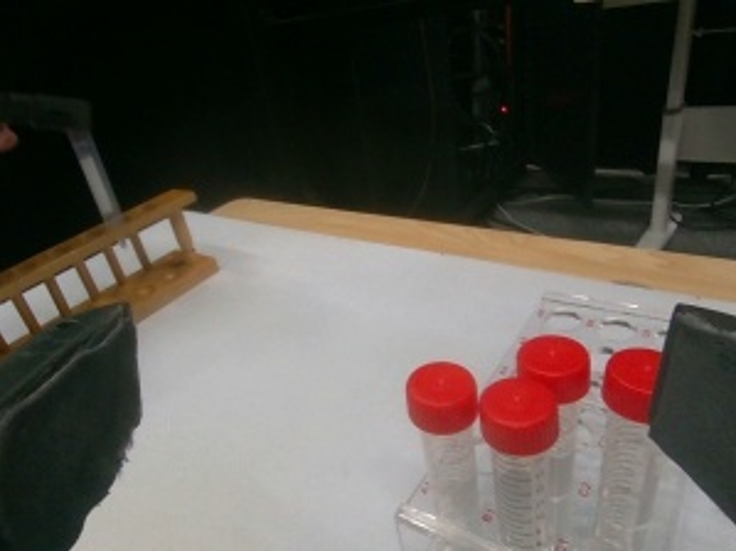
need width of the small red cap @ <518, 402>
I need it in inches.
about 0.8 in
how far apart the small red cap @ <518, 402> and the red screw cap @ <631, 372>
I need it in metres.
about 0.032 m
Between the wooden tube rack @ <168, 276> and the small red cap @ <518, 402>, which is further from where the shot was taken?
the wooden tube rack
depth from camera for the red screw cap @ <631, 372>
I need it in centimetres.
about 14.5 cm
